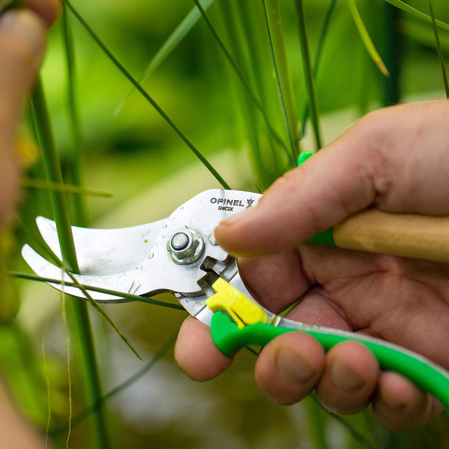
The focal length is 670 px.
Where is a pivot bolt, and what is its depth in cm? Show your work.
Position in the image: (185, 246)
Edge pixels: (170, 255), (201, 237)
Span in the image = sqrt((201 - 170)**2 + (255 - 237)**2) = 36 px
Real span ~ 1.4 cm
Distance = focal length * real span / span in the image = 670 * 1.4 / 36 = 26.1 cm
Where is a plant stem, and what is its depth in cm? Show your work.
Position in the image: (97, 289)
Edge pixels: (7, 273), (184, 309)
Span in the image = sqrt((184 - 7)**2 + (309 - 273)**2) = 181 px
Real span ~ 6.4 cm
Distance = focal length * real span / span in the image = 670 * 6.4 / 181 = 23.7 cm
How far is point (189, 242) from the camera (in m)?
0.255
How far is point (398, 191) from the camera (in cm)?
24.8
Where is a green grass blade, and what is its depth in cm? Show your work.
Position in the image: (54, 177)
Edge pixels: (37, 80), (73, 272)
Span in the image = sqrt((73 - 37)**2 + (272 - 80)**2) = 195 px
Real span ~ 6.5 cm
Distance = focal length * real span / span in the image = 670 * 6.5 / 195 = 22.3 cm
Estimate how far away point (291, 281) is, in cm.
28.8
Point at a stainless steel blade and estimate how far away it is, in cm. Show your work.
Position in the image: (155, 257)
Edge pixels: (56, 287), (259, 197)
Span in the image = sqrt((259 - 56)**2 + (287 - 197)**2) = 222 px
Real span ~ 8.6 cm
Distance = focal length * real span / span in the image = 670 * 8.6 / 222 = 26.0 cm
